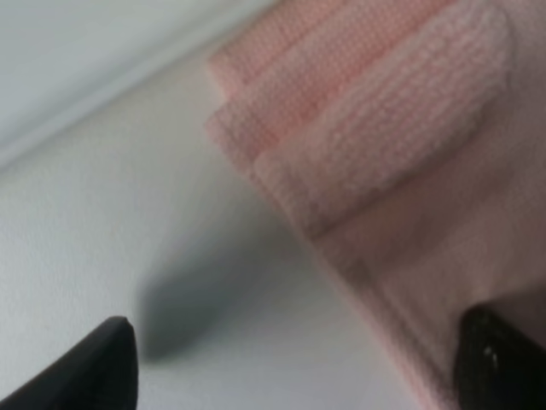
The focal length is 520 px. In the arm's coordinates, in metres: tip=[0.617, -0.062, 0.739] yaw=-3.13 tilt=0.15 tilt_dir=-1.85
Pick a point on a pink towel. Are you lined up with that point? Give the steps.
Pink towel: at (415, 198)
Going straight down, the gripper lands at: (291, 331)
Error right in the image ≈ 0.027 m
Error up in the image ≈ 0.033 m
Image right, in the arm's axes = (cos(yaw), sin(yaw)) = (cos(-3.13), sin(-3.13)) = (-1.000, -0.012)
Image up, in the arm's axes = (-sin(yaw), cos(yaw)) = (0.012, -1.000)
Move = error right × image right + error up × image up = 0.027 × (-1.000, -0.012) + 0.033 × (0.012, -1.000) = (-0.027, -0.033) m
New position = tip + move = (0.617, -0.062) + (-0.027, -0.033) = (0.590, -0.095) m
Distance to move = √((-0.027)² + (-0.033)²) = 0.043 m
Lined up (within 0.02 m)? 0.043 ≥ 0.02, so no
